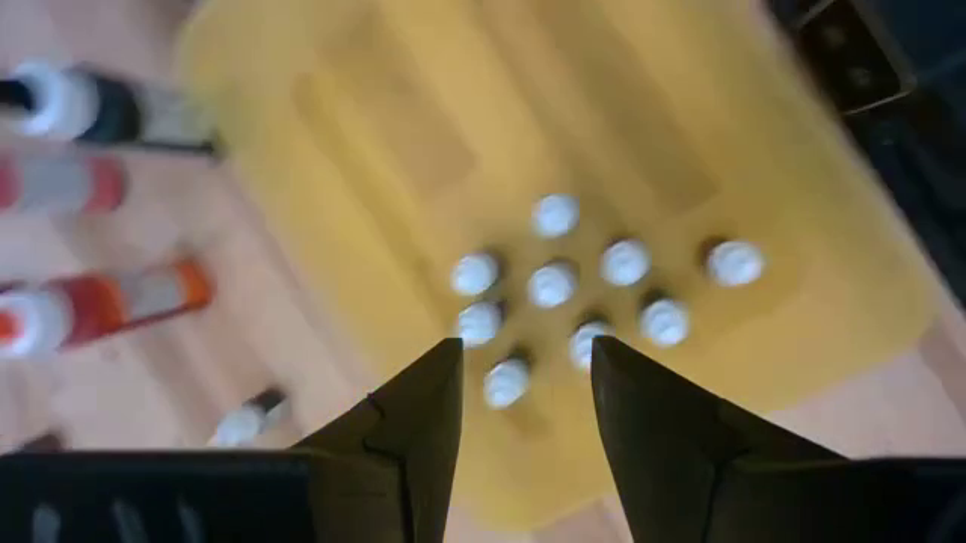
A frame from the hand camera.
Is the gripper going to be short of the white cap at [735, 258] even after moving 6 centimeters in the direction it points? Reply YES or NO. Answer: YES
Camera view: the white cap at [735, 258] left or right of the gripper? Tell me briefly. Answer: Horizontally, the white cap at [735, 258] is offset from the gripper to the right.
